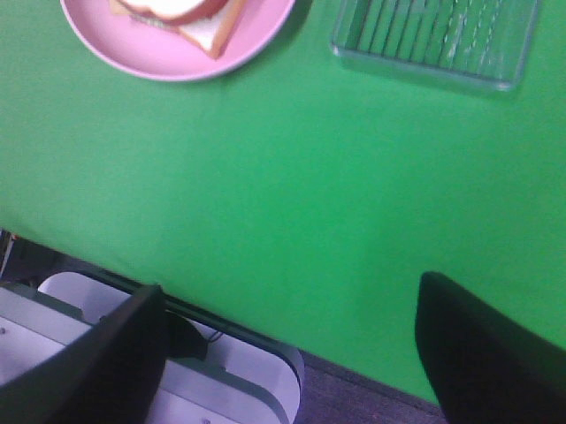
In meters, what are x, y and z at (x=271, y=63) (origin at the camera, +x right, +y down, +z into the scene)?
(-0.009, -0.112, 0.372)

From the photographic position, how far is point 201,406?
506 millimetres

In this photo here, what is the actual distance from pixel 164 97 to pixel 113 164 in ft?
0.238

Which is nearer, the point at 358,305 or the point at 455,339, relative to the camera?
the point at 455,339

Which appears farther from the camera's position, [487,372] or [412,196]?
[412,196]

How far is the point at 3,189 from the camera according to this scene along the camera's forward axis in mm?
395

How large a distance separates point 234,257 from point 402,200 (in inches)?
5.61

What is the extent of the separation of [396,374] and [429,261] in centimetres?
8.9

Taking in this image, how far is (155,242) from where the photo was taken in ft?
1.220

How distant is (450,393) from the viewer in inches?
3.92

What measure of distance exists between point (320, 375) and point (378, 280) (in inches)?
30.05

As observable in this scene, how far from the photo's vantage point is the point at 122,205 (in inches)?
14.90

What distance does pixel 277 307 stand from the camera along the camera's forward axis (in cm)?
35.4

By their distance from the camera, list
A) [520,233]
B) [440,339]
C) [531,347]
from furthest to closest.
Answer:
[520,233] > [440,339] > [531,347]

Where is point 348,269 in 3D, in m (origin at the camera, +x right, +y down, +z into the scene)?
(0.053, 0.059, 0.348)

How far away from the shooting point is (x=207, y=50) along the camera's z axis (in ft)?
1.185

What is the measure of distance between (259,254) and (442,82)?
19.8cm

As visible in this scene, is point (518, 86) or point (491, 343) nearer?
point (491, 343)

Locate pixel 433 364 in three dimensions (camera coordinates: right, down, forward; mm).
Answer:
(37, 41, 108)

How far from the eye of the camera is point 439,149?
34.8 cm

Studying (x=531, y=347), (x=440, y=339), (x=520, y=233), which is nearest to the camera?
(x=531, y=347)

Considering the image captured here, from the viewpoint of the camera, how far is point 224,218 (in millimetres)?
366

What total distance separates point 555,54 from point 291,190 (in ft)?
0.754
